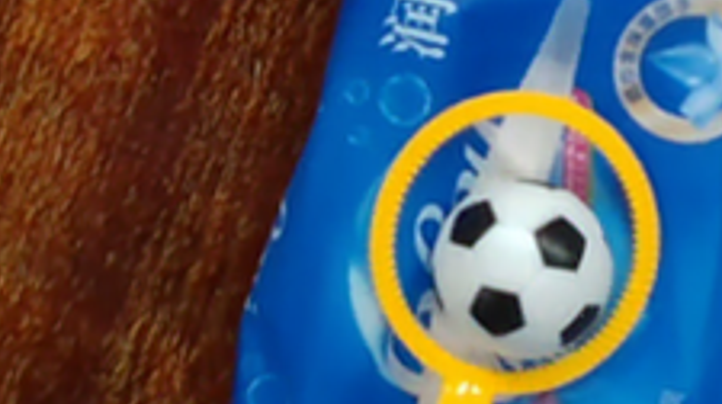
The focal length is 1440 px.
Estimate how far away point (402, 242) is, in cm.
28.3
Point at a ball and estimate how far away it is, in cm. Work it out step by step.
Position in the image: (524, 258)
Opposite edges: (459, 204), (586, 331)
Size in pixels = √((586 − 459)² + (331 − 204)²) = 180 px
Actual size ≈ 3.4 cm
Distance from the camera = focal length × actual size ÷ size in pixels = 1440 × 3.4 ÷ 180 = 27.2 cm
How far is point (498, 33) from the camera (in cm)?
28.7
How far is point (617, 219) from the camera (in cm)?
28.8
